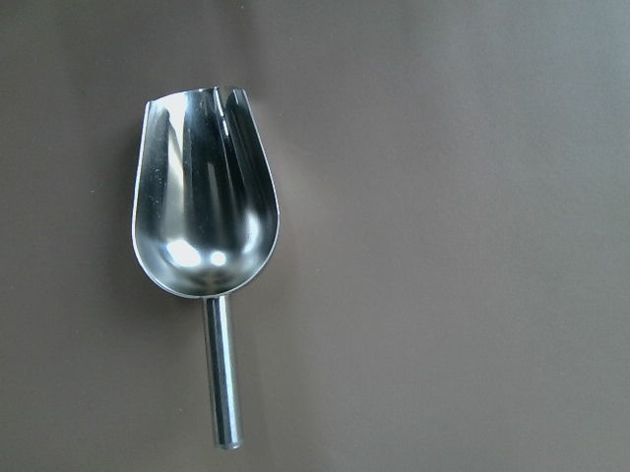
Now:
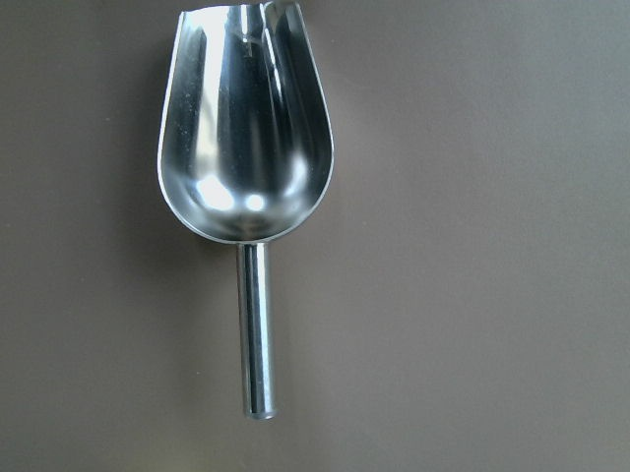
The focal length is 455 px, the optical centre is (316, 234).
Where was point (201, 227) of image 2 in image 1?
[170, 284]
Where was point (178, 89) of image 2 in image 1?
[148, 166]
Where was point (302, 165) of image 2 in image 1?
[256, 224]
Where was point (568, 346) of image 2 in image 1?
[506, 370]
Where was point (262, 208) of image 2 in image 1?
[224, 263]
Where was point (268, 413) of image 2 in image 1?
[234, 444]
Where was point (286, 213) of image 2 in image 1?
[244, 267]
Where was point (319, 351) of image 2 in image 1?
[285, 385]
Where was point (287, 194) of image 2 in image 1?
[245, 249]
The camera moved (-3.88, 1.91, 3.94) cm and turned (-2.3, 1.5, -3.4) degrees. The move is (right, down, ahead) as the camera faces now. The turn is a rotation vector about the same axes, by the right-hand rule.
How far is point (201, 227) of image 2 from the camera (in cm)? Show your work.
Match in image 1: (170, 284)
Lens distortion: small
Without the rotation = (170, 284) rotated by (2.3, -1.5, 3.4) degrees = (155, 257)
Disparity in x = 155 − 201 = -46 px
Pixels from centre = 155 − 316 = -161 px
Depth = (focal length × move right − pixels from centre × move ahead) ÷ disparity = (455 × (-3.88) − (-161) × 3.94) ÷ (-46) = (-1765.4 − (-634.34)) ÷ (-46) = -1131.06 ÷ (-46) = 24.6 cm
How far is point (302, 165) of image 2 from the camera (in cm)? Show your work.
Match in image 1: (256, 224)
Lens distortion: small
Without the rotation = (256, 224) rotated by (2.3, -1.5, 3.4) degrees = (245, 202)
Disparity in x = 245 − 302 = -57 px
Pixels from centre = 245 − 316 = -71 px
Depth = (focal length × move right − pixels from centre × move ahead) ÷ disparity = (455 × (-3.88) − (-71) × 3.94) ÷ (-57) = (-1765.4 − (-279.74)) ÷ (-57) = -1485.66 ÷ (-57) = 26.1 cm
